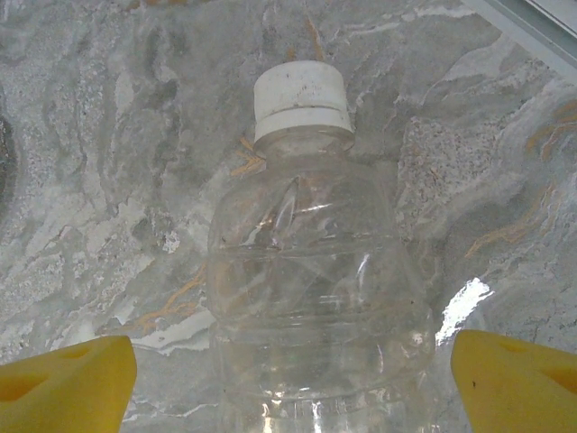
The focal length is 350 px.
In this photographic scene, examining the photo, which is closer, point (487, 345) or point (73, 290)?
point (487, 345)

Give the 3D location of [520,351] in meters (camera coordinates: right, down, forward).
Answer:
(0.050, 0.029, 0.076)

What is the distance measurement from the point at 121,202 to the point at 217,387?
88 millimetres

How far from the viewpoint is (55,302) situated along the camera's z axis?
156mm

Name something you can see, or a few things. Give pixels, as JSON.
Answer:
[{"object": "clear bottle", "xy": [306, 298]}]

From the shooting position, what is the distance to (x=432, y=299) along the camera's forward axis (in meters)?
0.135

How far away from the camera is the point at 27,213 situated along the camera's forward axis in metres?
0.154

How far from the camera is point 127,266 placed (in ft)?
0.492

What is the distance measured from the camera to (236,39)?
13.6 cm

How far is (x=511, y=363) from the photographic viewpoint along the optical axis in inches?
2.81

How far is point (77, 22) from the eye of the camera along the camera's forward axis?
0.472 feet

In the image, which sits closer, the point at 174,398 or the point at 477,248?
the point at 477,248

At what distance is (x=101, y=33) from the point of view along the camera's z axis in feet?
0.469

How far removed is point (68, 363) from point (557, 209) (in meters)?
0.157

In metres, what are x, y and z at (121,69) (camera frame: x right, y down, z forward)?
(-0.069, -0.060, 0.143)

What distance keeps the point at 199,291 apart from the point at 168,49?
9.9cm

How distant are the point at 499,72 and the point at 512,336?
0.320 ft

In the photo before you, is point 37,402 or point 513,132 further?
point 513,132
